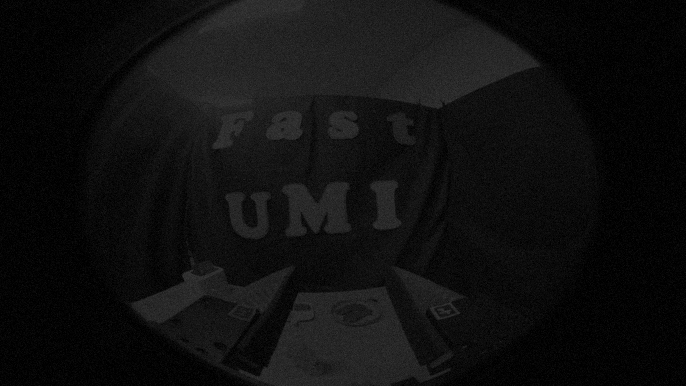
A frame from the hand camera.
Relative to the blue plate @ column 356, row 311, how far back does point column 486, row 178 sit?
About 0.12 m.
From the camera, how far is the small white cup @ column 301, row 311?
About 0.53 m.
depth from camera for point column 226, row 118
About 0.89 m.
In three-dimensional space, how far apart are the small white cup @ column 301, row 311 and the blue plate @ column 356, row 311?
About 0.21 m.
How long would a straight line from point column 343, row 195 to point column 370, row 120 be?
About 0.55 m.
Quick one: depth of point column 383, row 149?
About 0.95 m.
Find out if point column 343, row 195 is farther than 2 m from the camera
No.
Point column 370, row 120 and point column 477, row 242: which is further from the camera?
Point column 370, row 120.
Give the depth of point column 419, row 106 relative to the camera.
About 1.00 m.
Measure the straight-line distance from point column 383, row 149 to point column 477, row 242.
About 0.77 m.
